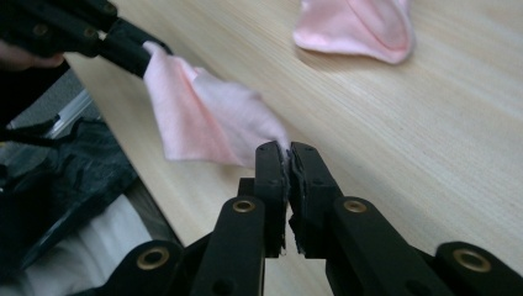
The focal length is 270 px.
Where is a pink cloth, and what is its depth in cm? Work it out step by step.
Pixel: (347, 27)
Edge pixels: (294, 32), (412, 32)
Apparent size = 412 - 294 = 118 px
Actual size ~ 8.0 cm
Distance from the camera = focal length * actual size / apparent size = 270 * 8.0 / 118 = 18.3 cm
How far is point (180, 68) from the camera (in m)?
0.165
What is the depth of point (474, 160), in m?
0.142
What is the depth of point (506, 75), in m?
0.151
